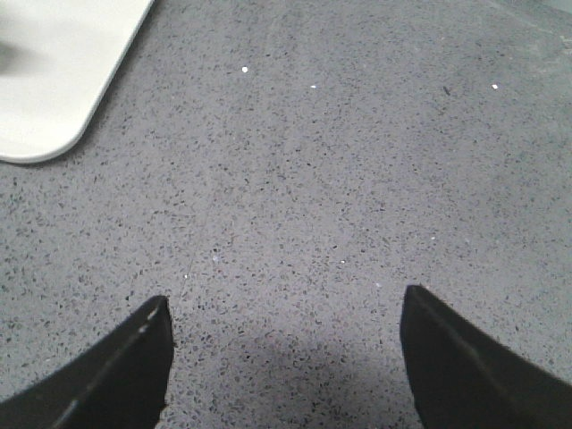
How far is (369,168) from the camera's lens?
334 mm

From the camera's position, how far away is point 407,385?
0.842 ft

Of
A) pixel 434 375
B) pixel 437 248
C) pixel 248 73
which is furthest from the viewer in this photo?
pixel 248 73

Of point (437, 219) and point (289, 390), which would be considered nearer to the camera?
point (289, 390)

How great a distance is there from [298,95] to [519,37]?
270mm

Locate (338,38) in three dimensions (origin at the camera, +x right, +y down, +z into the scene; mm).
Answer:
(50, -151, 405)

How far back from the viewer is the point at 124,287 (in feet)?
0.834

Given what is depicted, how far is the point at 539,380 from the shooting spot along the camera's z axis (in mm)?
71

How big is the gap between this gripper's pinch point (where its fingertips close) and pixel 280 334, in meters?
0.148

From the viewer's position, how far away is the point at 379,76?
390mm

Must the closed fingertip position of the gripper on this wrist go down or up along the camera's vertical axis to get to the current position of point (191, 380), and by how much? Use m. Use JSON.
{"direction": "down", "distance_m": 0.062}

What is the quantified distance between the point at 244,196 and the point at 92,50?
0.167m

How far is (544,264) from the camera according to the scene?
0.320 metres

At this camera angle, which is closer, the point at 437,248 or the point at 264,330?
the point at 264,330

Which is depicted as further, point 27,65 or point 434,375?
point 27,65

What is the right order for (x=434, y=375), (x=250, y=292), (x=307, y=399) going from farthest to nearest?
(x=250, y=292) → (x=307, y=399) → (x=434, y=375)

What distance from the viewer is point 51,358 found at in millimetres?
229

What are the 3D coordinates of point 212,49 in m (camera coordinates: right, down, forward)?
(-0.059, -0.128, 0.366)

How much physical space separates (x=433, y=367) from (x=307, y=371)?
168 mm

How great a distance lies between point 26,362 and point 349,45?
1.132 ft

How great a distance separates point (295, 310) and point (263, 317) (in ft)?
0.066

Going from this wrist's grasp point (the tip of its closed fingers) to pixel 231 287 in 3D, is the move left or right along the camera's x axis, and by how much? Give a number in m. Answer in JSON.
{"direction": "left", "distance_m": 0.035}

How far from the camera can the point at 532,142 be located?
0.383m

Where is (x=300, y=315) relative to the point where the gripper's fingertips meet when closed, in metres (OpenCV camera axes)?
(0.008, 0.035, 0.149)

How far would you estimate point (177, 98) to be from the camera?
1.090 ft

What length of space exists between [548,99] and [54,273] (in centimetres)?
43.7

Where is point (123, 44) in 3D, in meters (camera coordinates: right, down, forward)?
(-0.120, -0.120, 0.334)
